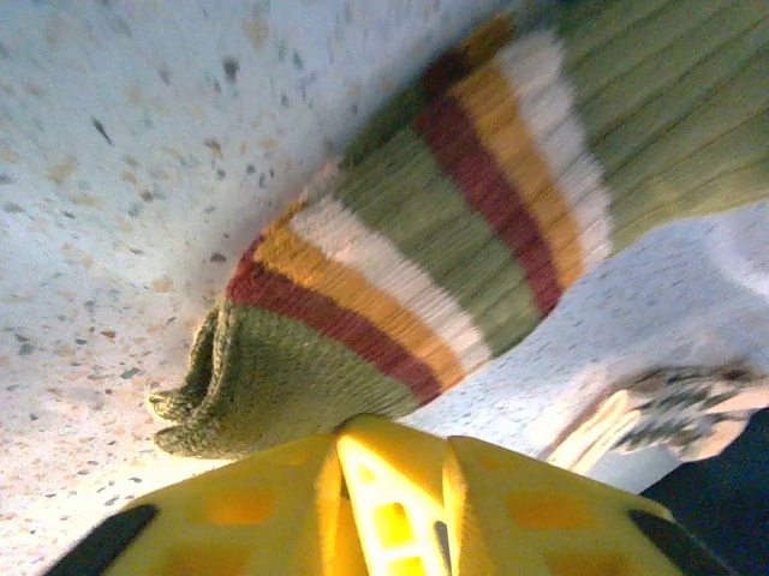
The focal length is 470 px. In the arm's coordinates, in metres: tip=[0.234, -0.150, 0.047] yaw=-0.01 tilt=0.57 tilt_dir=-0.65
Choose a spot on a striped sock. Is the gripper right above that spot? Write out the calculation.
Striped sock: pixel (404, 275)
Going straight down, the gripper lands at: (336, 353)
Offset right in the image ≈ 0.018 m
Offset up in the image ≈ 0.018 m
Image right, in the arm's axes = (cos(yaw), sin(yaw)) = (cos(-0.01), sin(-0.01)) = (1.000, -0.010)
Image up, in the arm's axes = (-sin(yaw), cos(yaw)) = (0.010, 1.000)
Move = offset right × image right + offset up × image up = 0.018 × (1.000, -0.010) + 0.018 × (0.010, 1.000) = (0.018, 0.018) m
New position = tip + move = (0.234, -0.150) + (0.018, 0.018) = (0.252, -0.132) m
Distance to move = √(0.018² + 0.018²) = 0.025 m
Lined up (within 0.02 m)? 0.025 ≥ 0.02, so no
